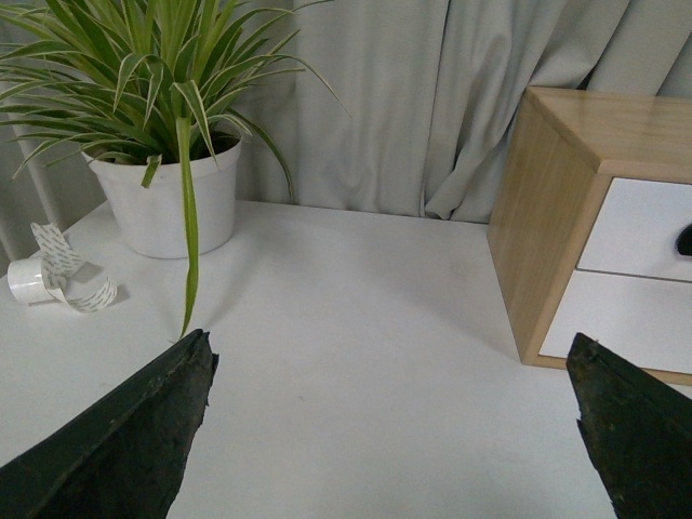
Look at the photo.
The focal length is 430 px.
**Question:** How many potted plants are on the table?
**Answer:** One potted plant

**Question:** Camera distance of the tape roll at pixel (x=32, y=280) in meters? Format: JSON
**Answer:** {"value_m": 0.436}

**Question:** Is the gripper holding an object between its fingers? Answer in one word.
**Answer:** No

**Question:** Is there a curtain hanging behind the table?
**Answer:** Yes, a grey curtain hangs behind the table.

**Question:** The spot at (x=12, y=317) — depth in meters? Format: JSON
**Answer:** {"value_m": 0.424}

